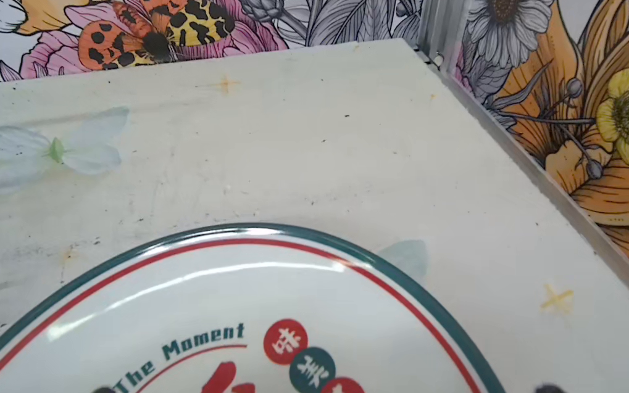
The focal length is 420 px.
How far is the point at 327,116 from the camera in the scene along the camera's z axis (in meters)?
0.348

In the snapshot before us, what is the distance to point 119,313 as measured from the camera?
7.08 inches

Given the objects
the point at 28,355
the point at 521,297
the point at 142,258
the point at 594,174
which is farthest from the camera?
the point at 594,174

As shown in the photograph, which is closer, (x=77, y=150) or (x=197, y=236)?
(x=197, y=236)

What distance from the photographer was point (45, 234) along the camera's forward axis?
0.260 m

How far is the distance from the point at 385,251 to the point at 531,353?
0.090m

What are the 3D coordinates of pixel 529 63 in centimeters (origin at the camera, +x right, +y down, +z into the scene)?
(19.8, -11.4, 36.9)

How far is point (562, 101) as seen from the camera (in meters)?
0.342

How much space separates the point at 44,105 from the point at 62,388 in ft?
0.898

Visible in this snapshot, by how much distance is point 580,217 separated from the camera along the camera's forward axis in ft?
1.107

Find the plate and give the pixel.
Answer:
(233, 288)

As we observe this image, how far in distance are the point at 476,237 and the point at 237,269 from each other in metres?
0.153

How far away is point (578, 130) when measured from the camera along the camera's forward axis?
332 mm

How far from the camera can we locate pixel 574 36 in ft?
1.044

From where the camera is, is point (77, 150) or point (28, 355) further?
point (77, 150)

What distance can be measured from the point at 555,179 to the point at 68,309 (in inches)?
14.70

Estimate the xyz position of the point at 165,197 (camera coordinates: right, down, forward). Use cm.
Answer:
(-10.0, 0.0, 28.3)

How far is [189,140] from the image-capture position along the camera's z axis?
0.323 m
